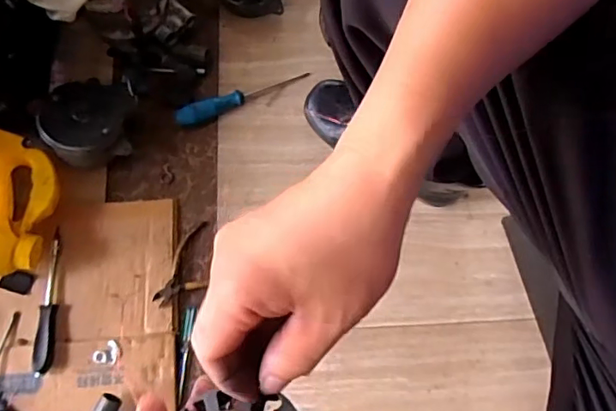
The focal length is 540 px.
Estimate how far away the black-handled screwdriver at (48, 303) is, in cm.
65.9
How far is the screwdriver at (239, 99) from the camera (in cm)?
75.5
